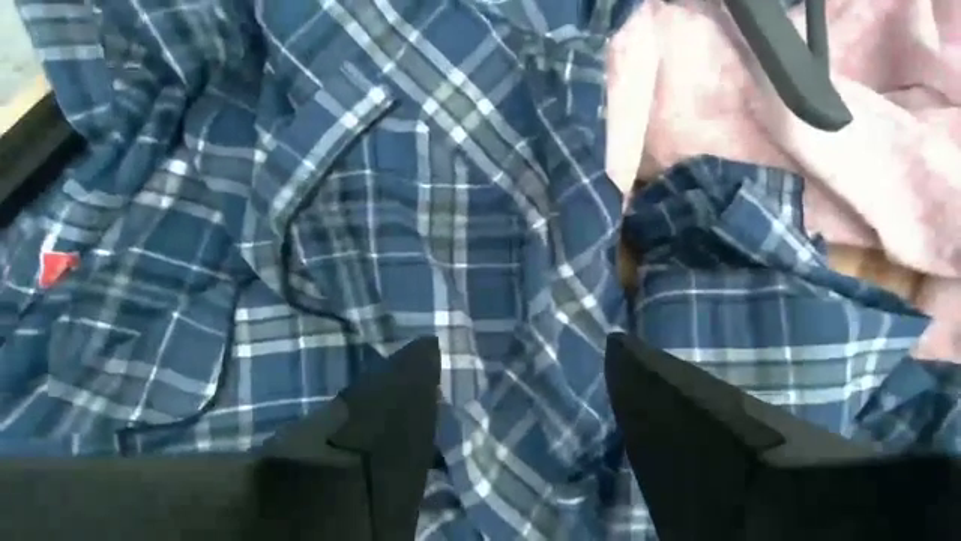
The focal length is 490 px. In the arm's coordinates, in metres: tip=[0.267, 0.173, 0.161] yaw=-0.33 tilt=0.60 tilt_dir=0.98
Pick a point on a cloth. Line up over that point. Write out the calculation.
Cloth: at (879, 167)
Going straight down, the gripper lands at: (469, 375)
Error right in the picture ≈ 0.245 m
Error up in the picture ≈ 0.120 m
Picture right, in the arm's axes = (cos(yaw), sin(yaw)) = (cos(-0.33), sin(-0.33)) = (0.946, -0.324)
Picture up, in the arm's axes = (-sin(yaw), cos(yaw)) = (0.324, 0.946)
Move = error right * picture right + error up * picture up = 0.245 * (0.946, -0.324) + 0.120 * (0.324, 0.946) = (0.271, 0.034) m
Target = tip + move = (0.267, 0.173) + (0.271, 0.034) = (0.538, 0.207) m
Length of the move = sqrt(0.271^2 + 0.034^2) = 0.273 m
Lined up before moving (within 0.02 m)? 0.273 >= 0.02, so no
